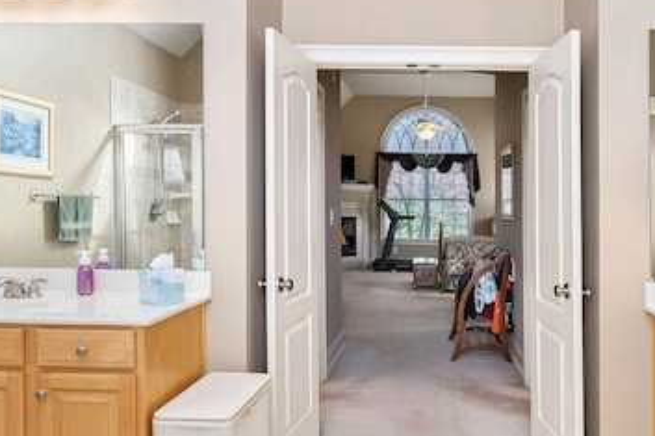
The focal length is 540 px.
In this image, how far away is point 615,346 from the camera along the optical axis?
222 centimetres

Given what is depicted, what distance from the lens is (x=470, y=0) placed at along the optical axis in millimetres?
2822

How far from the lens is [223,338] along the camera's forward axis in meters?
2.50

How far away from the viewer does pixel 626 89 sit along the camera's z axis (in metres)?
2.23

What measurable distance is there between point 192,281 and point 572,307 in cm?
166

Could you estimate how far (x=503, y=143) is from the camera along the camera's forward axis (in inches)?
197

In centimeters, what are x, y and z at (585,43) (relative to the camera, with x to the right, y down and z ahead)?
(120, -81, 239)

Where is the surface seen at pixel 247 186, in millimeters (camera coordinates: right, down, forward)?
(-338, -139, 2505)

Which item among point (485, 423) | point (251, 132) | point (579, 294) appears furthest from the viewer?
point (485, 423)

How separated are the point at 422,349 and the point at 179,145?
130 inches

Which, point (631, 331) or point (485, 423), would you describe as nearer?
point (631, 331)

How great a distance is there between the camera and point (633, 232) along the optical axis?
2.22 metres

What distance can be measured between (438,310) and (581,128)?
4.82 m

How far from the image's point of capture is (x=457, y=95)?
1073 cm

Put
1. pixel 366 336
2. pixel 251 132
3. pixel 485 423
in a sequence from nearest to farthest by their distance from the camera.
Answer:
pixel 251 132
pixel 485 423
pixel 366 336

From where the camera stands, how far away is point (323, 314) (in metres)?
4.10

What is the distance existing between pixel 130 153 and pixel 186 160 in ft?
0.94

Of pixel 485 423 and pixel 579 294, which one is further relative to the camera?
pixel 485 423

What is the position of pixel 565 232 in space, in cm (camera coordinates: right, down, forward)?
(105, 7, 227)

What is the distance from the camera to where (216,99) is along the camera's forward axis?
2.52m

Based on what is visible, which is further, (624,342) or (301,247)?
(301,247)

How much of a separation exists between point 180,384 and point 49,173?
1.19 m

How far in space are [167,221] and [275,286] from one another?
1.89 feet
